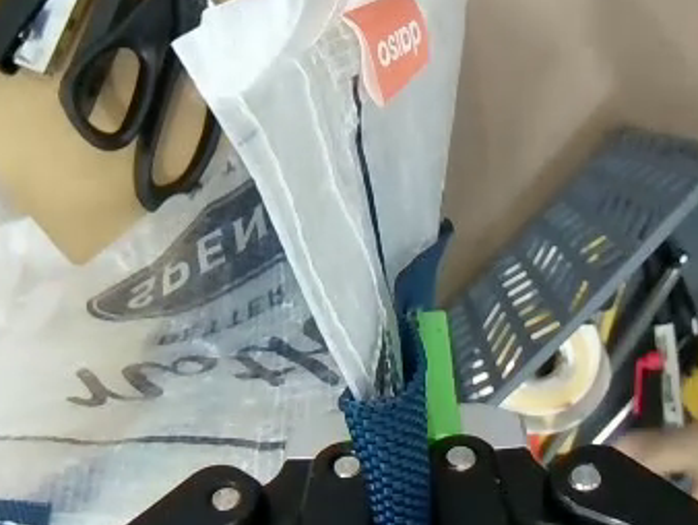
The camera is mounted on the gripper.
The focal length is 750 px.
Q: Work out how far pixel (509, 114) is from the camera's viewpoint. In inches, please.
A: 14.2 in
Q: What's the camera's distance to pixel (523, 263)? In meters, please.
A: 0.334 m
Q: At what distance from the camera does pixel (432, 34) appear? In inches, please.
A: 5.1 in
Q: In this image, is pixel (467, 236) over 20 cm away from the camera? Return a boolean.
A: true
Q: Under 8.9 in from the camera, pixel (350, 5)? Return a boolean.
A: true
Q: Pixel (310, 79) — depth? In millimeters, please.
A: 106 mm
